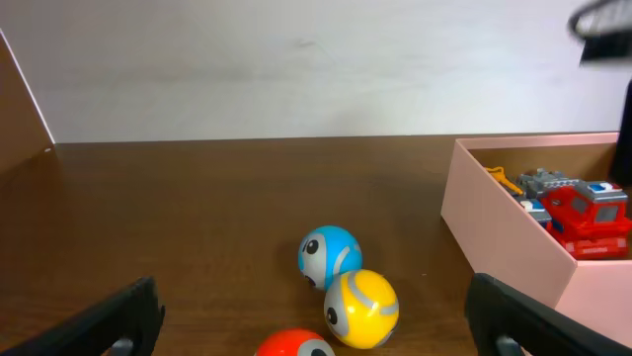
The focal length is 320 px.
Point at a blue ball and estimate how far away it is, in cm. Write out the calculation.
Position in the image: (330, 253)
Endpoints: (301, 272), (354, 238)
Size in the image = sqrt((354 - 301)^2 + (272 - 238)^2) = 63 px
Actual size ≈ 5.7 cm
Depth = focal length * actual size / size in the image = 320 * 5.7 / 63 = 29.0 cm
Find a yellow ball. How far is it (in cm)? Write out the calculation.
Position in the image: (360, 298)
Endpoints: (324, 309), (398, 309)
Size in the image = 398 - 324 = 74 px
Actual size ≈ 5.5 cm
Depth = focal length * actual size / size in the image = 320 * 5.5 / 74 = 23.8 cm
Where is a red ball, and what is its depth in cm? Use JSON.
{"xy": [292, 341], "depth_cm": 20.4}
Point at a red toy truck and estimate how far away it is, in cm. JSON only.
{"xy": [591, 226], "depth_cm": 29.1}
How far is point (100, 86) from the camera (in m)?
0.588
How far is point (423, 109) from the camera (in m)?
0.602
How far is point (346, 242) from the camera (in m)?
0.287
